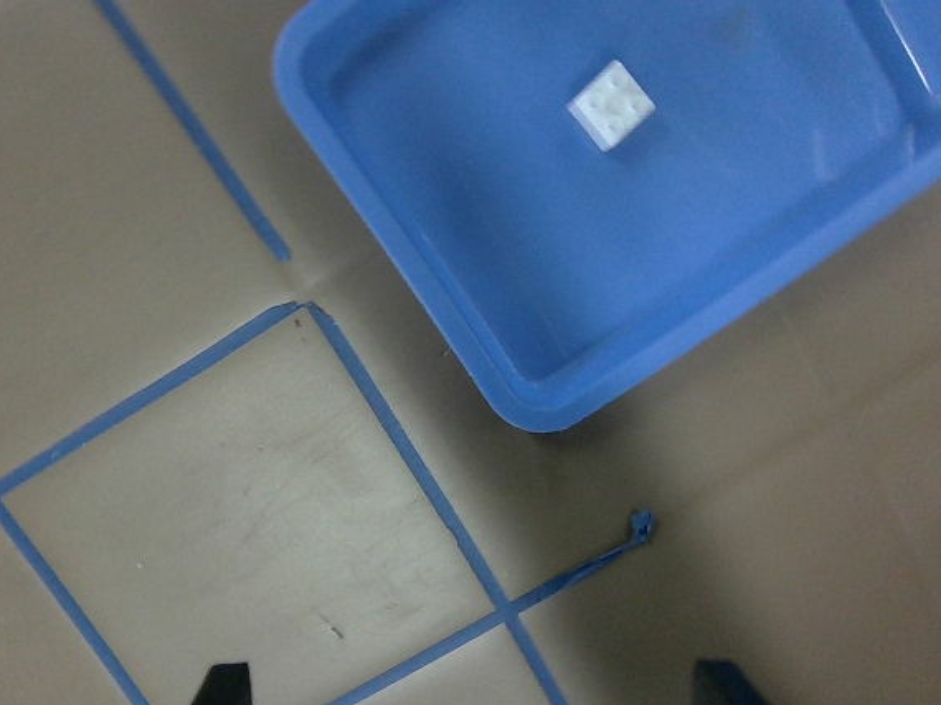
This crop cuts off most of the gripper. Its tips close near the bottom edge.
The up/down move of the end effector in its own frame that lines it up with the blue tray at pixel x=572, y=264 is 4.1 inches up.
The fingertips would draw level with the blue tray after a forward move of 12.3 inches.
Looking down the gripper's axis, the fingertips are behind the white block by 11.8 inches.
